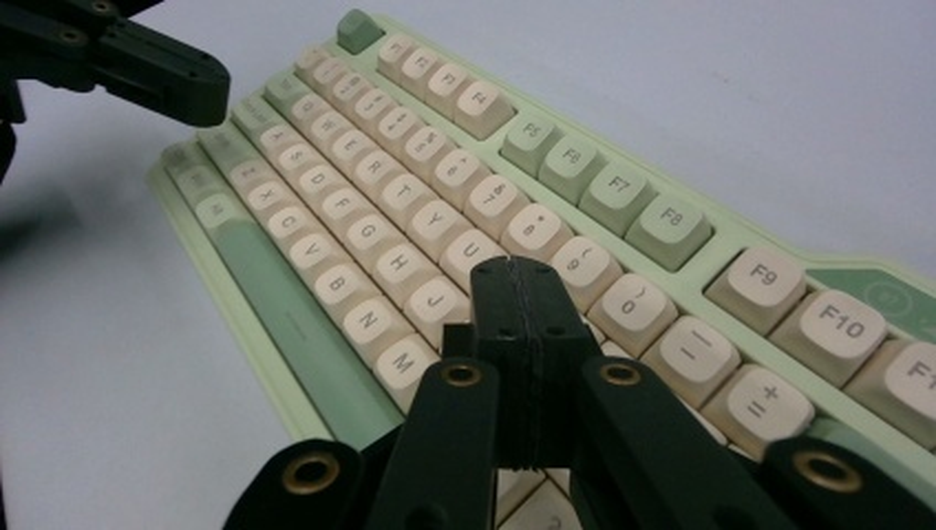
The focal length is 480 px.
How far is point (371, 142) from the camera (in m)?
0.190
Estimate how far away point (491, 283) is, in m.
0.095
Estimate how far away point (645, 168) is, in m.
0.157
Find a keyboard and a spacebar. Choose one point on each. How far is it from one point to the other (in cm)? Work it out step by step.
Keyboard: pixel (385, 171), depth ~ 17.9 cm
Spacebar: pixel (356, 407), depth ~ 13.4 cm
Offset across the image ~ 7.5 cm
Depth offset = 17.9 - 13.4 = 4.5 cm
Distance = sqrt(offset across the image**2 + depth offset**2) = sqrt(7.5**2 + 4.5**2) = 8.7 cm
